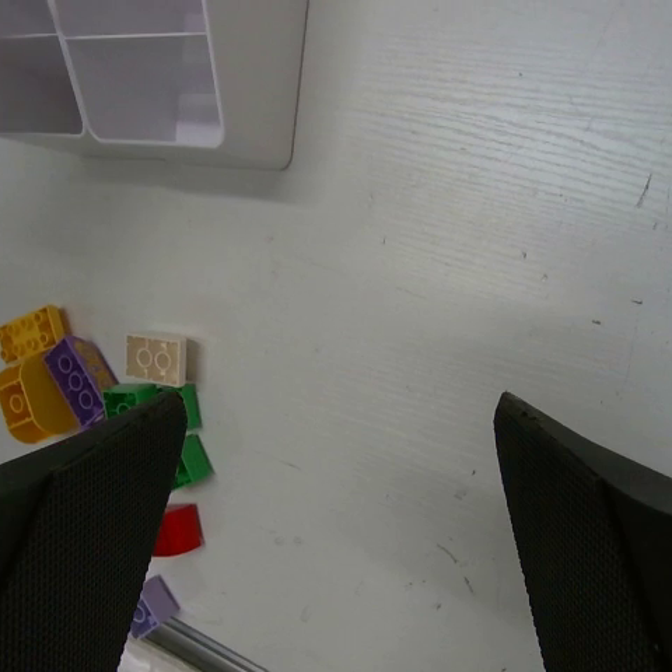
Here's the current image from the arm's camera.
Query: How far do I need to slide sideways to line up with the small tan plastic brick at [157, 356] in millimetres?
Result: 134 to the left
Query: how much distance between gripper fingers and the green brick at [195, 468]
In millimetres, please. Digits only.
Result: 263
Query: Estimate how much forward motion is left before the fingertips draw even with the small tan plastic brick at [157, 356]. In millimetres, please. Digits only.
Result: 147
